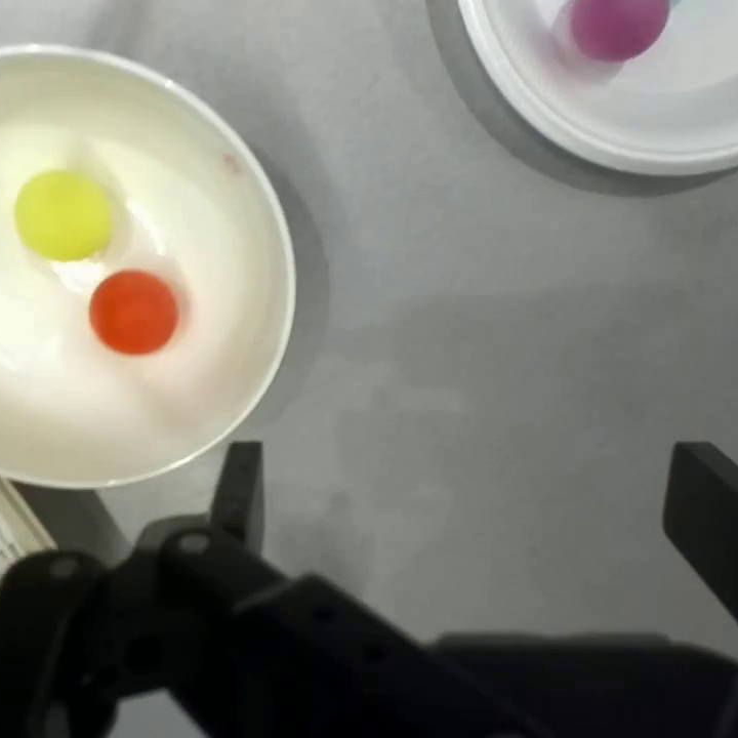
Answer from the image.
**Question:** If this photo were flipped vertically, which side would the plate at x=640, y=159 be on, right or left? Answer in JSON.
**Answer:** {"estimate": "right"}

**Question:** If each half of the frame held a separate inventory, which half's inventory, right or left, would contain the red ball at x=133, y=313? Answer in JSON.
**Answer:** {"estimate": "left"}

